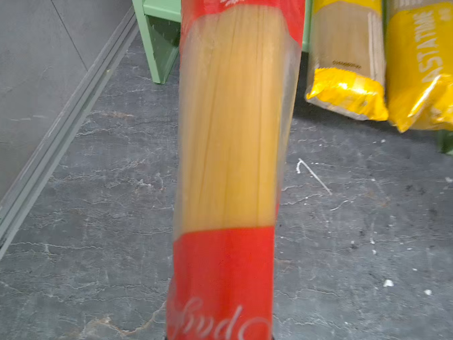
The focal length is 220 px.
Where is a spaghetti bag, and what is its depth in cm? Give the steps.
Pixel: (345, 77)
Edge pixels: (309, 60), (384, 60)
Apparent size = 384 − 309 = 75 px
Actual size ≈ 7.7 cm
Depth = focal length × actual size ÷ apparent size = 220 × 7.7 ÷ 75 = 22.6 cm
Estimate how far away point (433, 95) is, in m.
0.207
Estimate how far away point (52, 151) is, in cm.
34.1
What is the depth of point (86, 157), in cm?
33.6
